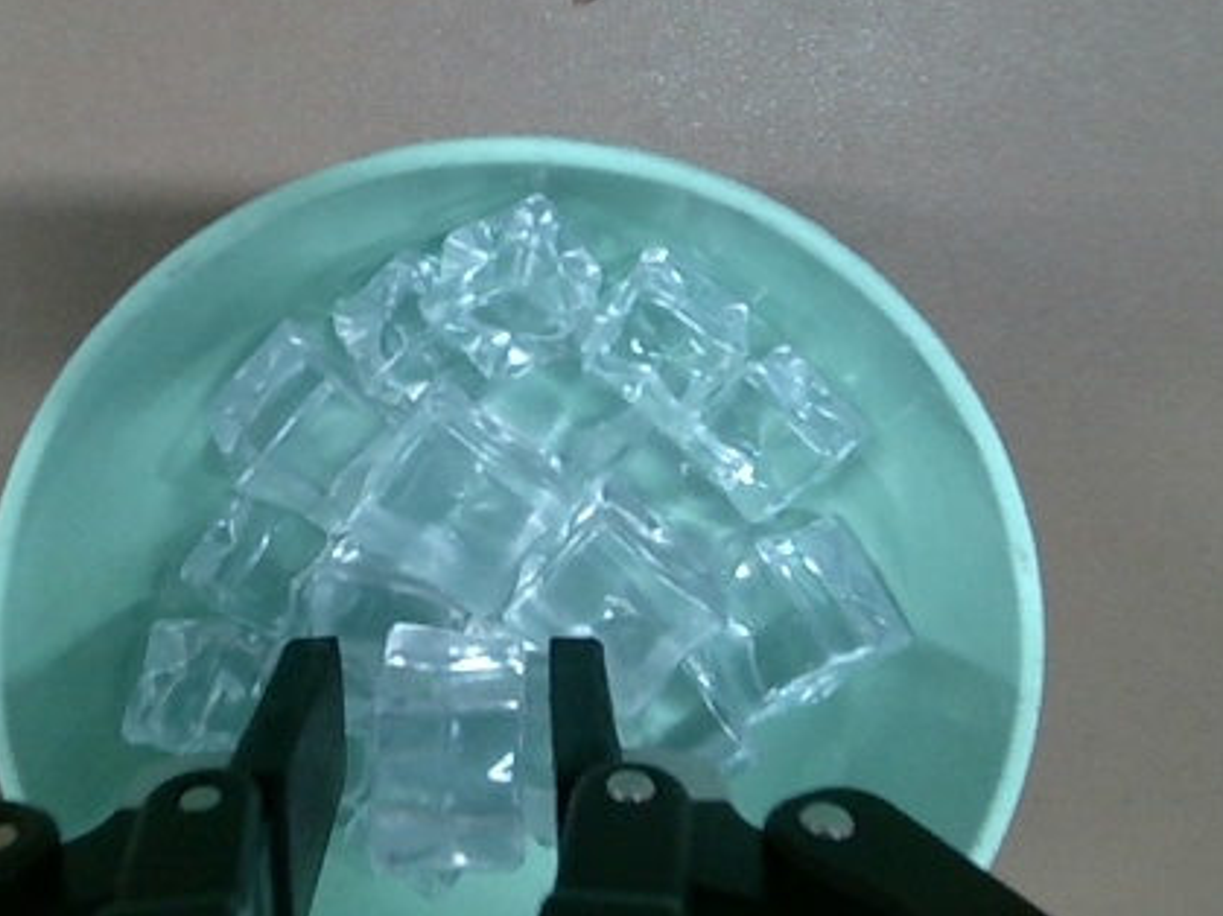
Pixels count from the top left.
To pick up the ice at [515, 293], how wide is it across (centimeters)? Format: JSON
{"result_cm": 2.4}
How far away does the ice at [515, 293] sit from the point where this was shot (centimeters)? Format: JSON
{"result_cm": 16.1}
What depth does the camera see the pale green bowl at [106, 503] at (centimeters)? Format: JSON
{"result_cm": 15.7}
